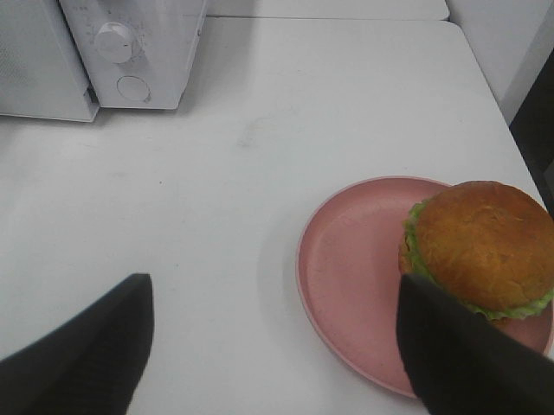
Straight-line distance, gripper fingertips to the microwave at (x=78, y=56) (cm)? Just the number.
44.7
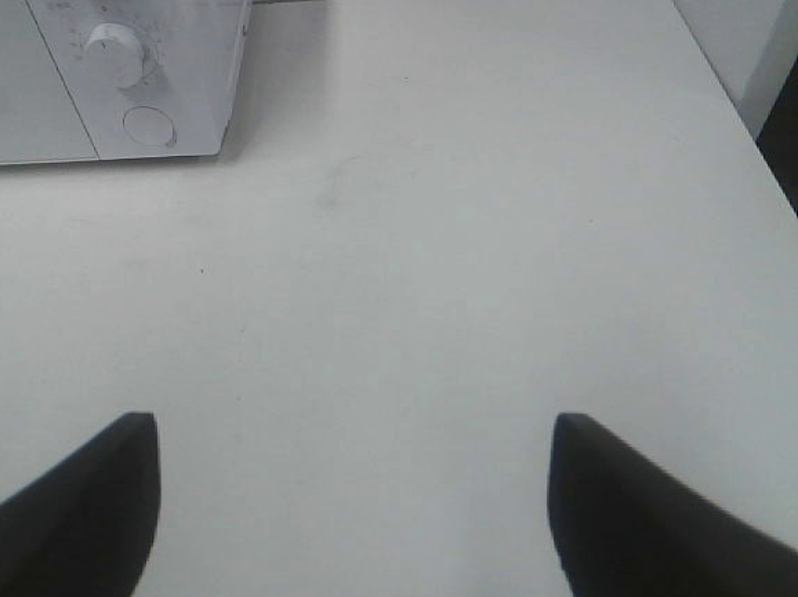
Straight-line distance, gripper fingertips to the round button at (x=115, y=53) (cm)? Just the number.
38.8
